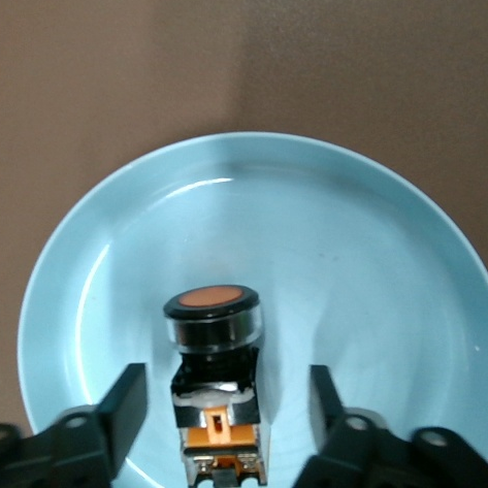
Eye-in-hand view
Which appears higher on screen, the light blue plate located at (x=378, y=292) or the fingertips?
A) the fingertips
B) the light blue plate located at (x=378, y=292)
B
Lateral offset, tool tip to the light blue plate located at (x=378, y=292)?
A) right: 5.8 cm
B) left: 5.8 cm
A
